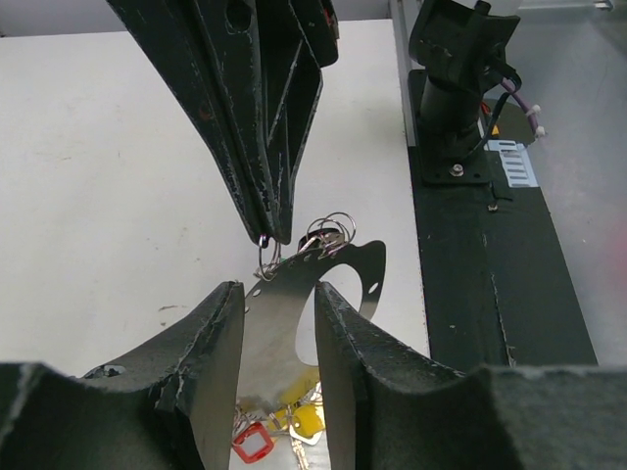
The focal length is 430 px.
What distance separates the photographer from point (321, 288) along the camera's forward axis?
13.7cm

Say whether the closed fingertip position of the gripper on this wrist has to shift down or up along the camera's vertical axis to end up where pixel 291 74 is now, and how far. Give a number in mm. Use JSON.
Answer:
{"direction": "up", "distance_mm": 81}

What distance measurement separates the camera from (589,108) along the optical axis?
516mm

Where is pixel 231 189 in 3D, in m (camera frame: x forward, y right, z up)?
(0.153, -0.030, 0.017)

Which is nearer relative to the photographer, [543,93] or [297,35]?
[297,35]

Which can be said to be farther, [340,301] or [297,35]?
[297,35]

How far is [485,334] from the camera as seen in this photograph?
0.360m

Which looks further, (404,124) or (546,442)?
(404,124)

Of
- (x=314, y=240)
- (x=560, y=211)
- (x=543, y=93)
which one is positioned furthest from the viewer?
(x=543, y=93)

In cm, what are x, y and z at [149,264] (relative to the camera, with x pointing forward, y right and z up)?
(40.8, -16.2, -2.9)

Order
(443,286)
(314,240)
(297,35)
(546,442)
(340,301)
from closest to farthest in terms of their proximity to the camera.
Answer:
1. (546,442)
2. (340,301)
3. (297,35)
4. (314,240)
5. (443,286)

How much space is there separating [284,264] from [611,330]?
1.051 feet

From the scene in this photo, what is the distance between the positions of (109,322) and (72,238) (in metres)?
0.117

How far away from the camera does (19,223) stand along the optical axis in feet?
1.455

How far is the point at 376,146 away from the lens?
0.491 metres

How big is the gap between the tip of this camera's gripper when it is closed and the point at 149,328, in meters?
0.267

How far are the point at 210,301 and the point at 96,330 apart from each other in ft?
1.015

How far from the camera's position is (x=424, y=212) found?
43.3cm

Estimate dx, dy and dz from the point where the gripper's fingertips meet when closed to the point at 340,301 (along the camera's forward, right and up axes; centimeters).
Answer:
(-2.7, 2.0, 0.1)

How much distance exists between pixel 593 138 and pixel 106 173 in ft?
1.808

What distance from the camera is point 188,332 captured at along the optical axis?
9.5 cm

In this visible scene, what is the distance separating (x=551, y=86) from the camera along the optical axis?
541 mm

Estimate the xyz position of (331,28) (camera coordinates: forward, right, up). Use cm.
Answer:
(17.5, 0.7, 8.4)

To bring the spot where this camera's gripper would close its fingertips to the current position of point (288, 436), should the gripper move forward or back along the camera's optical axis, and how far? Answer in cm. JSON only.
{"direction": "forward", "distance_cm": 16.4}

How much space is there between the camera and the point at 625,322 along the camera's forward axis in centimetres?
36.5

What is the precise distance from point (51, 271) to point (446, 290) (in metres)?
0.381

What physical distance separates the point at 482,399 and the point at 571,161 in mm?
516
